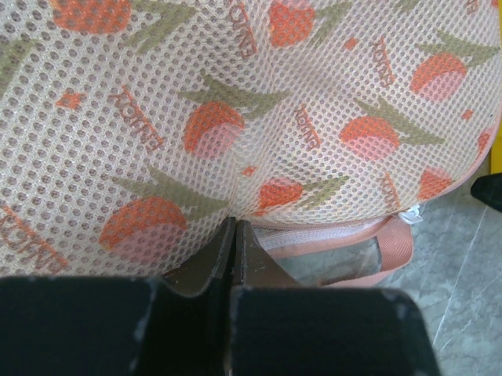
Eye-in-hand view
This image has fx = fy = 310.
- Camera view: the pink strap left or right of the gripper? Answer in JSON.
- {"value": "right"}
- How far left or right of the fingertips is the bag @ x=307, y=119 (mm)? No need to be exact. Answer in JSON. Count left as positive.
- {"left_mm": -32}
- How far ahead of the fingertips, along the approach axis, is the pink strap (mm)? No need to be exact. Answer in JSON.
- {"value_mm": 25}
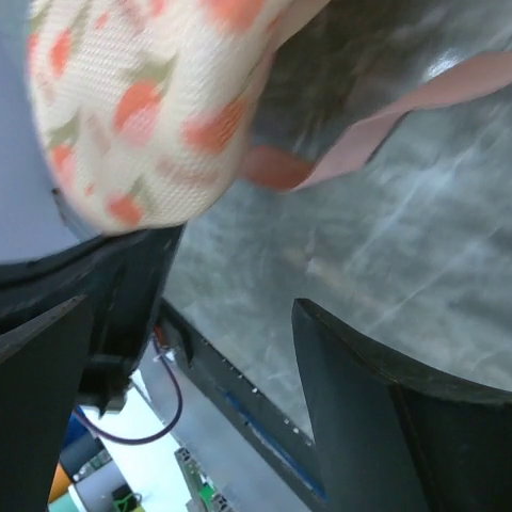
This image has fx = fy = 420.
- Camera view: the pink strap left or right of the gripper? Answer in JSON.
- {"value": "right"}
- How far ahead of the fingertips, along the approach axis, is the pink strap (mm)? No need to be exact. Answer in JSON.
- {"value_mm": 36}
